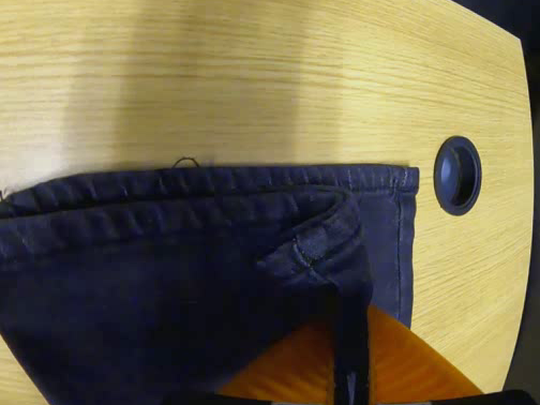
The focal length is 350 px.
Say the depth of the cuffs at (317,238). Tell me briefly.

About 0.146 m from the camera.

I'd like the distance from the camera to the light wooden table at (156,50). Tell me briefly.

About 0.121 m.

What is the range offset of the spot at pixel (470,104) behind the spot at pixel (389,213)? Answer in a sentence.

Depth difference is 0.040 m.

